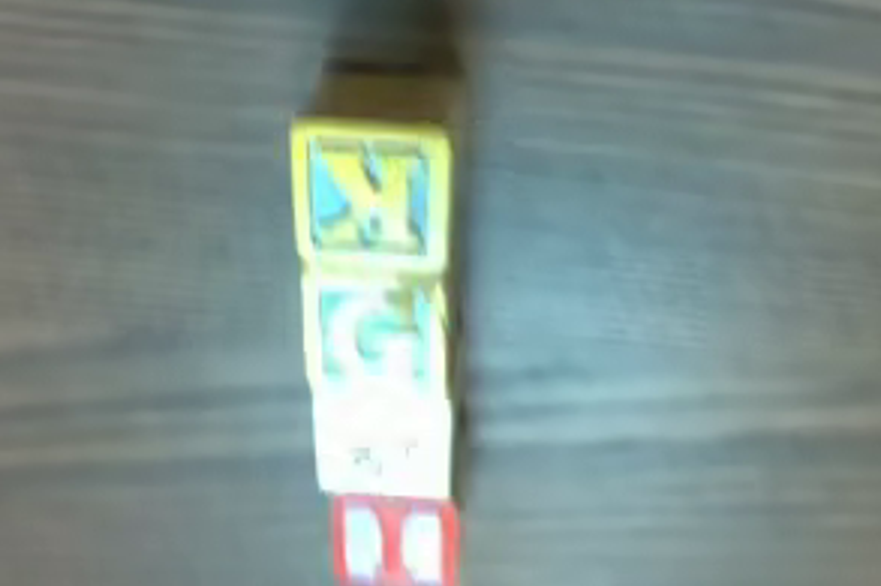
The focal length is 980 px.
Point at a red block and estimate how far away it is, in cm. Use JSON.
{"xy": [398, 536], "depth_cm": 22.9}
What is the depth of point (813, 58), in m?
0.195
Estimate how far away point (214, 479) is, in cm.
26.4
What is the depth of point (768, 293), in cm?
22.4
